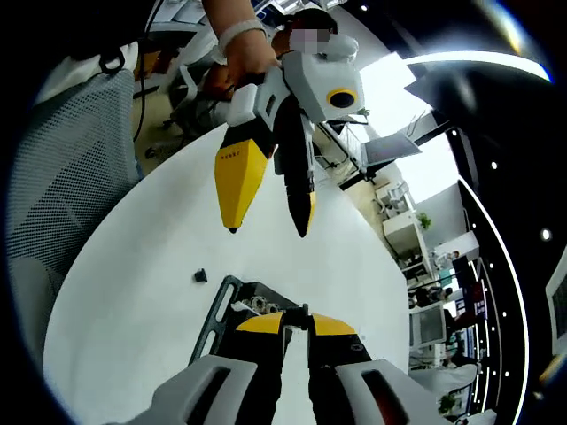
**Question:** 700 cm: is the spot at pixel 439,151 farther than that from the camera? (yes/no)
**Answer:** No.

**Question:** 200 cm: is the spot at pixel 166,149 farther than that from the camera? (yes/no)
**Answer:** No.

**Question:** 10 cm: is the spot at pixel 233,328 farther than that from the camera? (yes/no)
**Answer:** Yes.

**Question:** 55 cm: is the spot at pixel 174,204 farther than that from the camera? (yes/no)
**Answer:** No.

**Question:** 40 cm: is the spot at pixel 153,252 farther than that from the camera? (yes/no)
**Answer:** No.

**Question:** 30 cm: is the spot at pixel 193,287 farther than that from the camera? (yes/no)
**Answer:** No.

